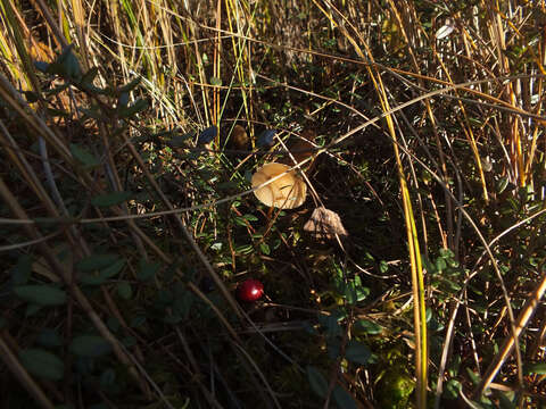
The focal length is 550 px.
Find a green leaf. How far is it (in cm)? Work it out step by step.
Pixel: (41, 294)
Opposite edges: (14, 291), (65, 298)
Size in the image = √((65 - 14)² + (298 - 291)²) = 51 px
Real size ≈ 1.8 cm
Distance from the camera = focal length × real size / size in the image = 550 × 1.8 / 51 = 19.4 cm
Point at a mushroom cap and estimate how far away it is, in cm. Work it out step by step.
Pixel: (279, 188)
Opposite edges: (254, 174), (304, 199)
Size in the image = √((304 - 254)² + (199 - 174)²) = 56 px
Real size ≈ 3.2 cm
Distance from the camera = focal length × real size / size in the image = 550 × 3.2 / 56 = 31.4 cm
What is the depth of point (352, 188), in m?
0.366
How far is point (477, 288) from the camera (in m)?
0.301
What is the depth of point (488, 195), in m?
0.323
